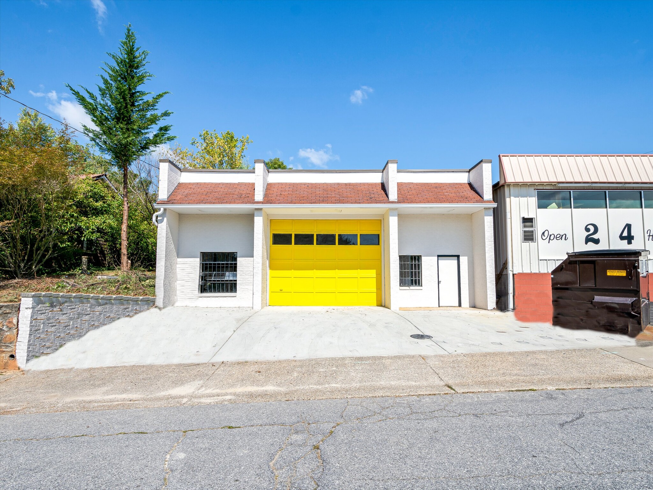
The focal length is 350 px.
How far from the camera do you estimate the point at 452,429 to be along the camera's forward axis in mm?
4004

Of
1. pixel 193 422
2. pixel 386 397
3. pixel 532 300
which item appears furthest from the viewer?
pixel 532 300

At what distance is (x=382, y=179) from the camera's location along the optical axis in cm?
1390

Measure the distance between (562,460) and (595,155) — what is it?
1330 cm

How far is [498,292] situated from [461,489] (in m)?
11.3

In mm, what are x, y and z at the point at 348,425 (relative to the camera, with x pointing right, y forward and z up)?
(259, 4219, -2173)

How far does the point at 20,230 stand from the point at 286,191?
8.77 metres

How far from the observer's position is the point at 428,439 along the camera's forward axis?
378 cm

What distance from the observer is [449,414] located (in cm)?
448

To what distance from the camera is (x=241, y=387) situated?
19.9 ft

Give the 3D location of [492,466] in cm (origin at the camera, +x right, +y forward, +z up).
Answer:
(149, 316, -199)

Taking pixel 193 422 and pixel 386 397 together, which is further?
pixel 386 397

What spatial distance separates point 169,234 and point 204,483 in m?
10.7

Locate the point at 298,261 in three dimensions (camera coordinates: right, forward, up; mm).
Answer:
(-1101, 13844, -636)

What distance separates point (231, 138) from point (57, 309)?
2062 cm

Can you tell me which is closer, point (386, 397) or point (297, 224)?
point (386, 397)

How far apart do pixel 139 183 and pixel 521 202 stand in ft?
71.6

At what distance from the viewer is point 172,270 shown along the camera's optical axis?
500 inches

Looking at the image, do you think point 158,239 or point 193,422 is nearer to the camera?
point 193,422

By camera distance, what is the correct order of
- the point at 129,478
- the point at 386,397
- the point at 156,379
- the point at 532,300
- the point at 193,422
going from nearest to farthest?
the point at 129,478 → the point at 193,422 → the point at 386,397 → the point at 156,379 → the point at 532,300

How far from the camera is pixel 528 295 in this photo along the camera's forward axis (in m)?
12.1

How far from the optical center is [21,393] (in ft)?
21.3

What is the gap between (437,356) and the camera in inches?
292
